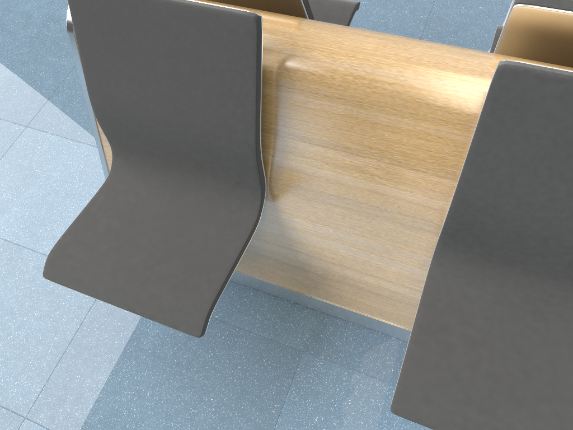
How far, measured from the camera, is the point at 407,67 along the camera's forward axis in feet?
3.47

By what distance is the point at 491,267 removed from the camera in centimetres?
120

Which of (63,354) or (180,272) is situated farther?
(63,354)

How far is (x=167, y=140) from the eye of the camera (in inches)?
52.1

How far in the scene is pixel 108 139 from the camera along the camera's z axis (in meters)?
1.44

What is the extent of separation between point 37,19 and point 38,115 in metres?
0.67

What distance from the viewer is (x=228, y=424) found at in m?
1.47

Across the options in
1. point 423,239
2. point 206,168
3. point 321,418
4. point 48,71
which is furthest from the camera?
point 48,71

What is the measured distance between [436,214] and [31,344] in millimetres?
1370

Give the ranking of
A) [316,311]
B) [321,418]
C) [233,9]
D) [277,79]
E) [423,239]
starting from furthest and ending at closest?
[316,311] → [321,418] → [423,239] → [277,79] → [233,9]

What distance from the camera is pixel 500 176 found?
3.31ft

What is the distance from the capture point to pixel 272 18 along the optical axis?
1.17m

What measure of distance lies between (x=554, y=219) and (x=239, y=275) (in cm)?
98

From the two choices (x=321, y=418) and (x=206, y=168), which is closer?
(x=206, y=168)

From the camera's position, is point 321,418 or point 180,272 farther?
point 321,418

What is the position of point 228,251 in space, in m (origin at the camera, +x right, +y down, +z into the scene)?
(-0.15, 0.10, 1.32)

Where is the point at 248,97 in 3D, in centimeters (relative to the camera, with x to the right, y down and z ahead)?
(-9, -27, 113)

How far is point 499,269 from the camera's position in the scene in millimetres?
1191

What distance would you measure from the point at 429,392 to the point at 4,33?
2.59 meters

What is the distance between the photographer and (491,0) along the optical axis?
89.5 inches

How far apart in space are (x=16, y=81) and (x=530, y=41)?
2184 millimetres

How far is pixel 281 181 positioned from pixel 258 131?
193 millimetres

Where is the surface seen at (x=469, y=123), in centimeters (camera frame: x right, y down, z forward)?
(38, -19, 104)
